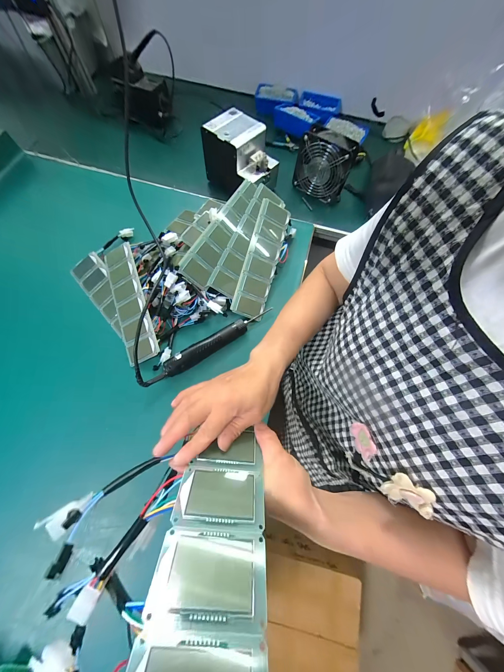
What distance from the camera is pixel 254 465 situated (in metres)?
0.22

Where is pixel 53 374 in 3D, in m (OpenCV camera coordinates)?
(-0.603, 0.117, 0.680)

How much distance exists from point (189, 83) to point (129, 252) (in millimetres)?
884

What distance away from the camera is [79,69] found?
2.700ft

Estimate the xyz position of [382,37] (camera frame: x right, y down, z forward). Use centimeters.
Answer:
(44.2, -101.0, 75.7)

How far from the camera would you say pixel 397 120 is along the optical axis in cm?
82.8

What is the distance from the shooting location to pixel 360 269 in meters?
0.27

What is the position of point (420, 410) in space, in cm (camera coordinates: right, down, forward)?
(13.8, 6.1, 18.3)

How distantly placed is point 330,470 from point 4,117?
1288mm

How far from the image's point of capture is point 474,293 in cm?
16.0

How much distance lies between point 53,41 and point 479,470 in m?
1.50

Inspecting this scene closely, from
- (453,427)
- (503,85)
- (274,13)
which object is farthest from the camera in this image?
(503,85)

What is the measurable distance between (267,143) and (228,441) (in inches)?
37.60

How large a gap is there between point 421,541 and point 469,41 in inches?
64.41

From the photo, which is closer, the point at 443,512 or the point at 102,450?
the point at 443,512

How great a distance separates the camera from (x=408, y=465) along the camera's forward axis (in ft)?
0.64

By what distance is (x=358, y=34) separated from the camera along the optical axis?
0.68 metres

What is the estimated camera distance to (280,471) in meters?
0.21

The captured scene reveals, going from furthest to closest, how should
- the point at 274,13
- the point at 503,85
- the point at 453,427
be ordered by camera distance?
the point at 503,85 > the point at 274,13 > the point at 453,427

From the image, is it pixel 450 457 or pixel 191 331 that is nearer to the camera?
pixel 450 457

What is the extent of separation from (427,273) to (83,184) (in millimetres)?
1003

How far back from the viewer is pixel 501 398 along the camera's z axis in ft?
0.47

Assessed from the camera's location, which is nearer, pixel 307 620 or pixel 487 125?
pixel 487 125
